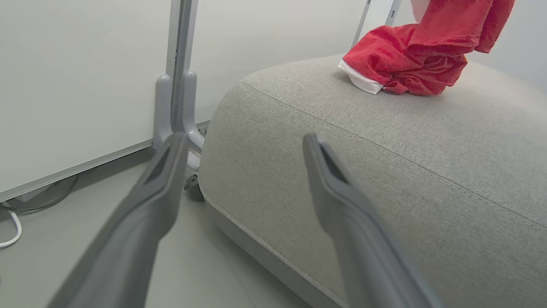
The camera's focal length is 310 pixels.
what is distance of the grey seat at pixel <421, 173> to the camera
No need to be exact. The grey seat at pixel <421, 173> lies at roughly 340 millimeters from the camera.
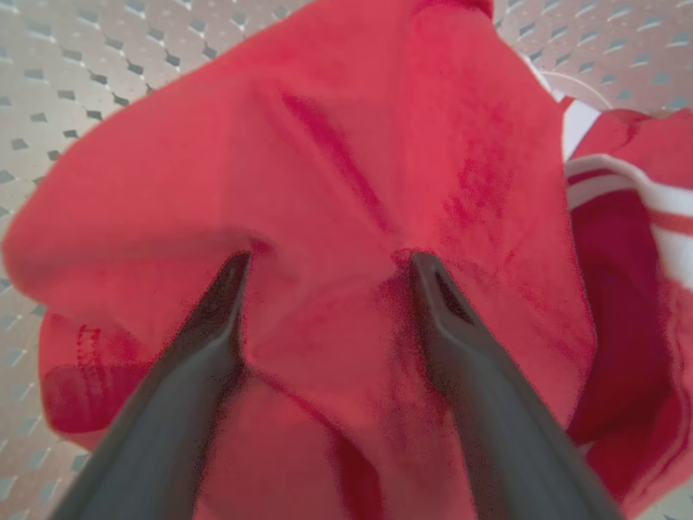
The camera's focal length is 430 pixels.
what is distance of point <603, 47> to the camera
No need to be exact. Point <603, 47> lies at roughly 137 millimeters from the camera.
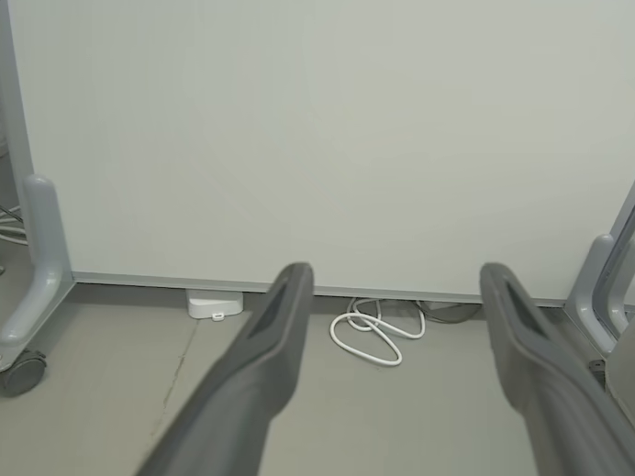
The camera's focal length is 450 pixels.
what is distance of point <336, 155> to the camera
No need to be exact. Point <336, 155> lies at roughly 698 millimeters from the camera.
